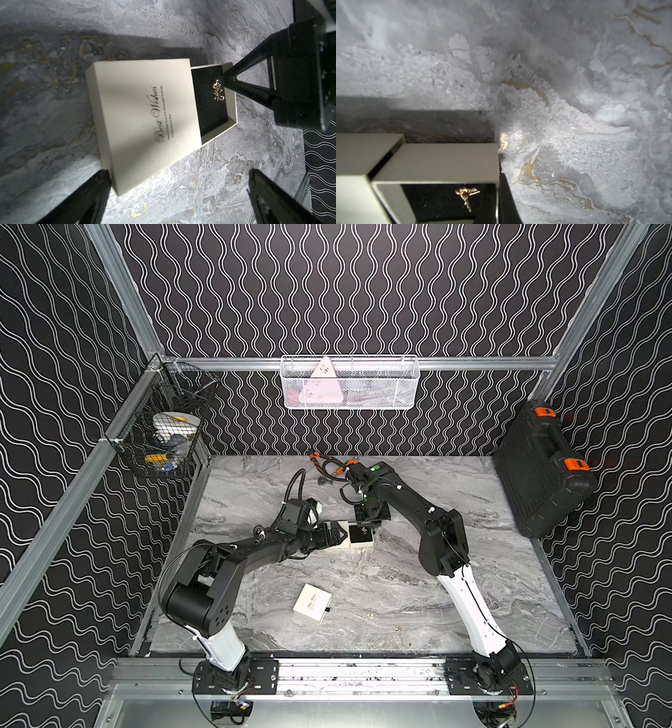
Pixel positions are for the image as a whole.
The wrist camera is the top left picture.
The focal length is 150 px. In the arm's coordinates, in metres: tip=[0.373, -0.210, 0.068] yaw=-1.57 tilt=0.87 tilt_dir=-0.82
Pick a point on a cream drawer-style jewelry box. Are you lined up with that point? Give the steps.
Cream drawer-style jewelry box: pixel (145, 116)
Going straight down, the gripper lands at: (162, 169)
Error right in the image ≈ -0.015 m
Error up in the image ≈ 0.038 m
Image right, in the arm's axes = (cos(yaw), sin(yaw)) = (cos(-1.57), sin(-1.57)) = (0.001, -1.000)
Image up, in the arm's axes = (-sin(yaw), cos(yaw)) = (1.000, 0.001)
Move = error right · image right + error up · image up = -0.015 · (0.001, -1.000) + 0.038 · (1.000, 0.001) = (0.038, 0.015) m
Goal = tip + move = (0.373, -0.210) + (0.038, 0.015) = (0.411, -0.195) m
Distance to move = √(0.038² + 0.015²) = 0.041 m
Lined up (within 0.02 m)? 0.041 ≥ 0.02, so no
